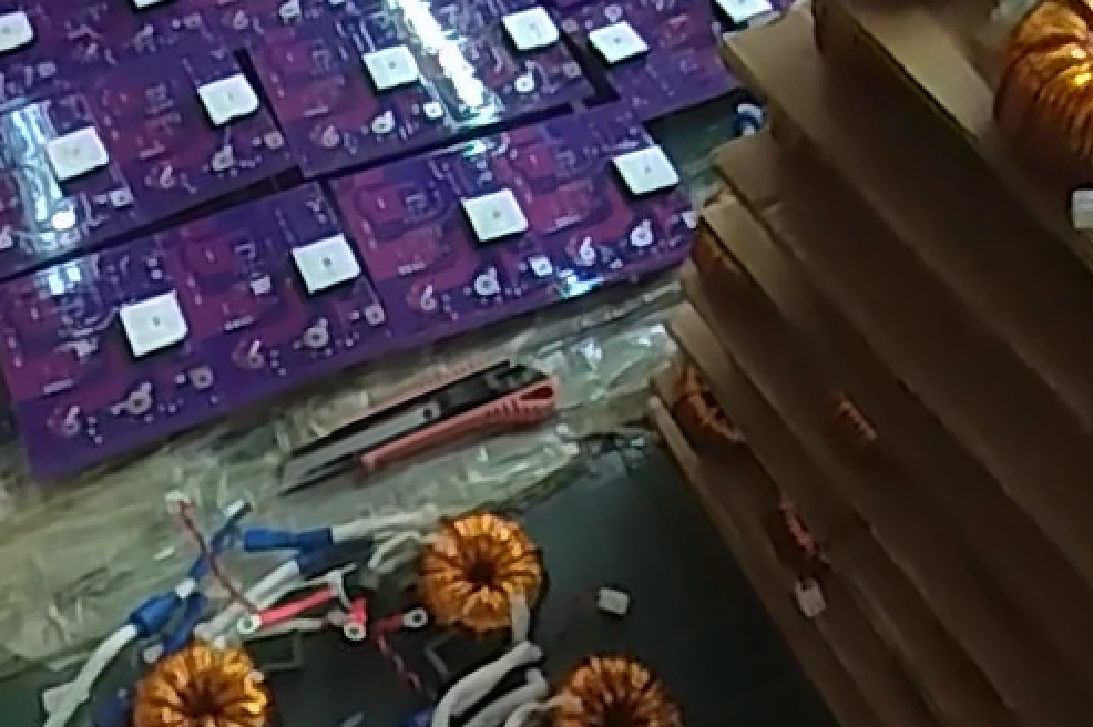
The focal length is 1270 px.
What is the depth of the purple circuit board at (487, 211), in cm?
75.9
